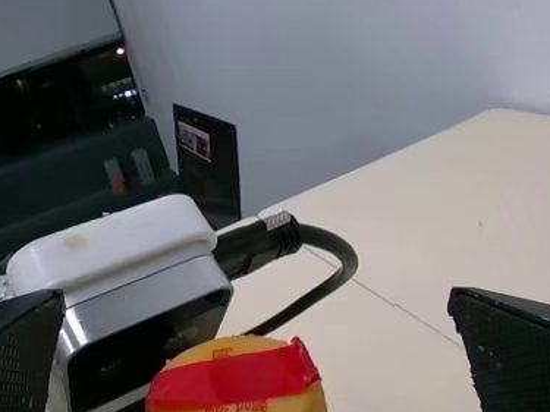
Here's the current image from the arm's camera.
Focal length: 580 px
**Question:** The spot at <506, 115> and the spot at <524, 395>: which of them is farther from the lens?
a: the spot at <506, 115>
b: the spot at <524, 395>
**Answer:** a

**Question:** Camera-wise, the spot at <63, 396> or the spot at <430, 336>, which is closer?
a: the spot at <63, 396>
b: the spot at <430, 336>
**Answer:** a

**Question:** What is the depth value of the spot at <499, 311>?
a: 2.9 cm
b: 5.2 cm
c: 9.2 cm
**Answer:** c

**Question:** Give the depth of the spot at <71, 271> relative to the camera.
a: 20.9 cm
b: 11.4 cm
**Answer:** b

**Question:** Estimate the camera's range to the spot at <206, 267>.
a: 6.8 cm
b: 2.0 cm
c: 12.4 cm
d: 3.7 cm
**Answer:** c

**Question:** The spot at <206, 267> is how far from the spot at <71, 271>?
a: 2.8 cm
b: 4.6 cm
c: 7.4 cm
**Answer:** a

